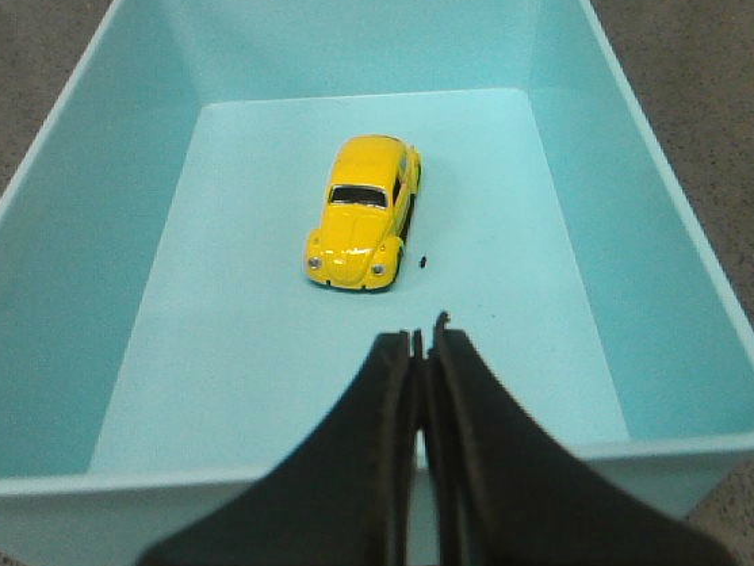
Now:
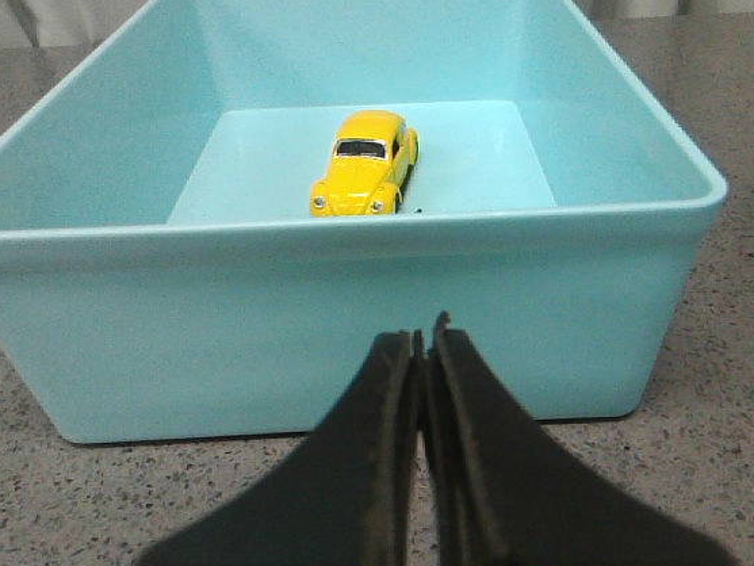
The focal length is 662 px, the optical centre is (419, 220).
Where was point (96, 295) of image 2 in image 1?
[74, 529]
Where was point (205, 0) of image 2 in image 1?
out of view
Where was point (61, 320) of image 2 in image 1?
[40, 541]
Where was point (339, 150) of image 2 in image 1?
[334, 197]
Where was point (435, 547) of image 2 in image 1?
out of view
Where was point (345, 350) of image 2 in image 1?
hidden
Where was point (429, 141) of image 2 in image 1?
[432, 152]
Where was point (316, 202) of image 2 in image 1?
[311, 263]
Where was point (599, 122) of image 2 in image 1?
[629, 201]
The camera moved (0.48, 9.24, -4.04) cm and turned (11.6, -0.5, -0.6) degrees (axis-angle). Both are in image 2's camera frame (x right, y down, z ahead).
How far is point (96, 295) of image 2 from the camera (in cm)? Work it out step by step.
In image 1: (74, 529)
Lens distortion: small
Without the rotation = (74, 529) rotated by (-11.6, 0.5, 0.6) degrees = (33, 706)
Parallax in y = 706 - 295 = 411 px
Pixels from centre = 706 - 220 = 486 px
Depth = (focal length × move down - pixels from centre × move ahead) / parallax = (662 × 9.24 - 486 × (-4.04)) / 411 = (6116.88 - (-1963.44)) / 411 = 8080.32 / 411 = 19.7 cm
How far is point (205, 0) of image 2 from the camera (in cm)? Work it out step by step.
In image 1: out of view, so can't triangulate
Depth by eye ≈ 44.7 cm
